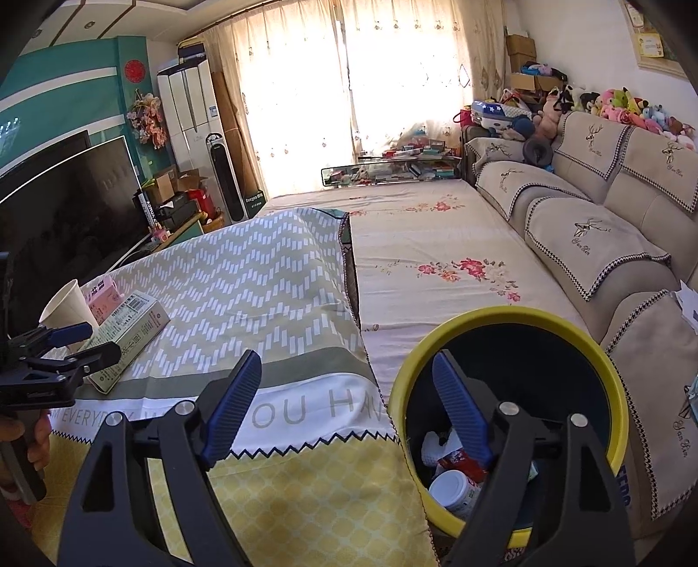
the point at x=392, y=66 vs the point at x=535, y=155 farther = point at x=392, y=66
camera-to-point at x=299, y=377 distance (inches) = 7
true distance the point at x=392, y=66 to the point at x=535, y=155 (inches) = 60
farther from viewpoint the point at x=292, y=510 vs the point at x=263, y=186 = point at x=263, y=186
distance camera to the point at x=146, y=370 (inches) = 8
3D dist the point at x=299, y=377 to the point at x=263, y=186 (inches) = 112
